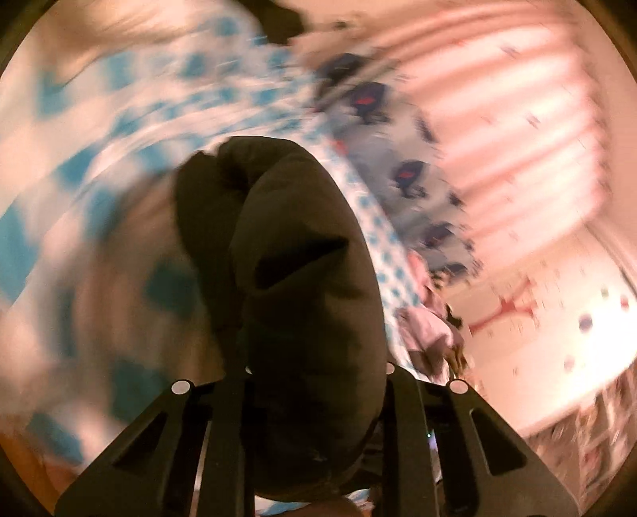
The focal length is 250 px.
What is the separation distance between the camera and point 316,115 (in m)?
0.868

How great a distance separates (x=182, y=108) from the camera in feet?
0.995

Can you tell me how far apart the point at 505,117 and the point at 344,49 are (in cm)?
90.2

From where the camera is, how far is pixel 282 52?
1.648 feet

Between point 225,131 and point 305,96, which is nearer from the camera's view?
point 225,131

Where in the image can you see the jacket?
(294, 278)

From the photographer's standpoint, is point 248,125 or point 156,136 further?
point 248,125

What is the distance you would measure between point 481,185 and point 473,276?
83.1 centimetres

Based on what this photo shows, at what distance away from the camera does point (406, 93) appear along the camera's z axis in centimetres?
88.4

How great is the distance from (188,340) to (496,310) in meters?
2.084

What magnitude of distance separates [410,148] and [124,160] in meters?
1.195

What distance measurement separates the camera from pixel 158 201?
0.216m

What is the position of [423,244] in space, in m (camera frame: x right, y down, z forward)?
(0.671, -0.101, 1.454)

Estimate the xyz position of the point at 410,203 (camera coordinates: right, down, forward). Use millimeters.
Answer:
(520, -318, 1276)

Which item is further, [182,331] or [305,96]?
[305,96]

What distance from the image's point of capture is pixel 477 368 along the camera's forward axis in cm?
136.8

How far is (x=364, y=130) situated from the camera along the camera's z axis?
1.026 meters

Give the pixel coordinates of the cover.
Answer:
(99, 198)

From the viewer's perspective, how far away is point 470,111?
88.8cm
